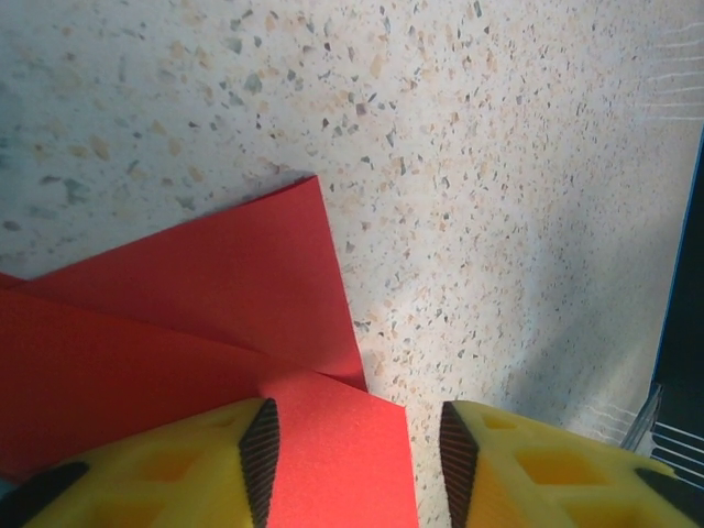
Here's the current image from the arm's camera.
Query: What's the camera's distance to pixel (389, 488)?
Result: around 0.14 m
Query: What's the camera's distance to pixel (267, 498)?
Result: around 0.09 m
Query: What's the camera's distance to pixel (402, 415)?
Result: around 0.14 m
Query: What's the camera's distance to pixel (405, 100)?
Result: around 0.11 m
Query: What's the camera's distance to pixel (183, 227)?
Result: around 0.08 m
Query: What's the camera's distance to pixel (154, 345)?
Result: around 0.07 m
